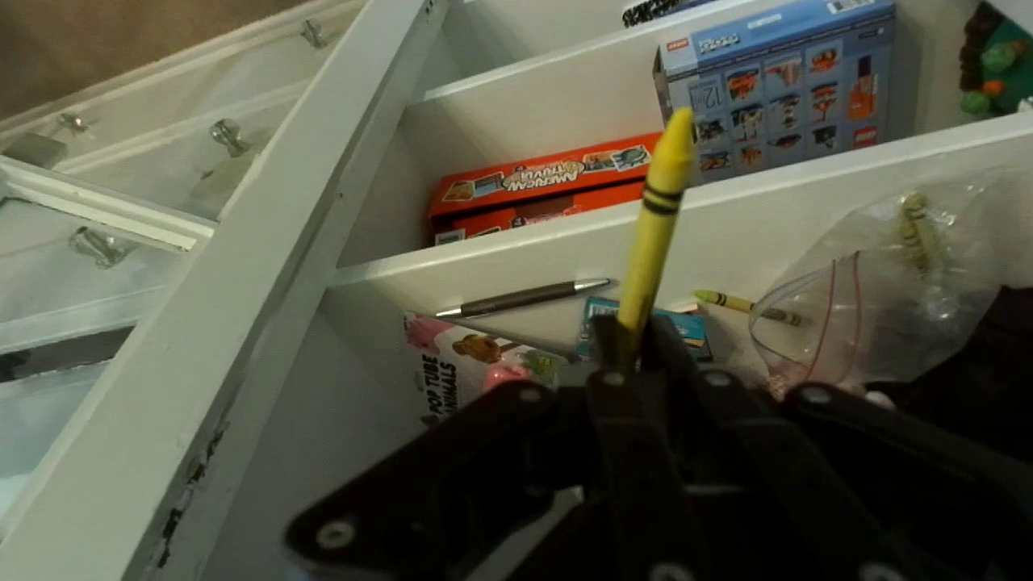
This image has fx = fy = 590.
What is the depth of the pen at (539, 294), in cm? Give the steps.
Actual size ≈ 13.9 cm
Opposite edges: (436, 317), (612, 279)
Size in the image = √((612 - 436)² + (317 - 279)²) = 180 px
Distance from the camera = focal length · actual size / size in the image = 590 · 13.9 / 180 = 45.6 cm
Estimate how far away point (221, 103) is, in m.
0.758
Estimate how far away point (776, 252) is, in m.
0.397
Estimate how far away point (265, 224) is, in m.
0.404
